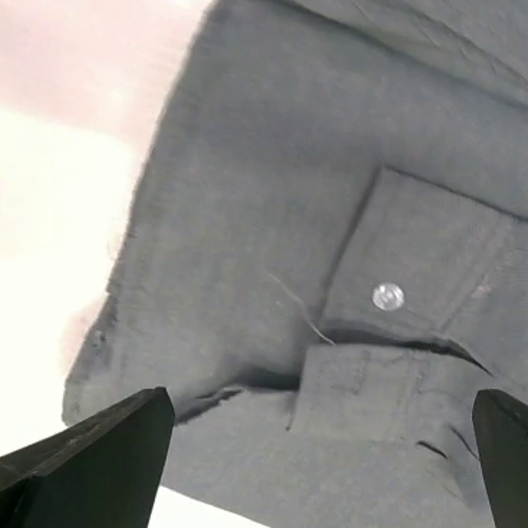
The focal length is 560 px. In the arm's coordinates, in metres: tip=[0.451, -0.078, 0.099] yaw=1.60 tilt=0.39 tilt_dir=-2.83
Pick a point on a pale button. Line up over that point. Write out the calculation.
Pale button: at (388, 296)
Going straight down, the gripper lands at: (350, 279)
Gap right in the image ≈ 0.015 m
Gap up in the image ≈ -0.007 m
Image right, in the arm's axes = (cos(yaw), sin(yaw)) = (cos(1.60), sin(1.60)) = (-0.029, 1.000)
Image up, in the arm's axes = (-sin(yaw), cos(yaw)) = (-1.000, -0.029)
Move = gap right · image right + gap up · image up = 0.015 · (-0.029, 1.000) + (-0.007) · (-1.000, -0.029) = (0.007, 0.015) m
Goal = tip + move = (0.451, -0.078) + (0.007, 0.015) = (0.458, -0.063) m
Length of the move = √(0.007² + 0.015²) = 0.017 m
Lined up before moving (within 0.02 m)? 0.017 < 0.02, so yes
